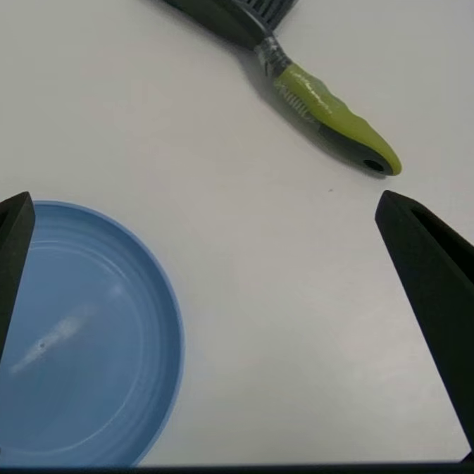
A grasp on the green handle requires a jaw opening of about 1.0 inches.
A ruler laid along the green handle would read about 4.5 inches.
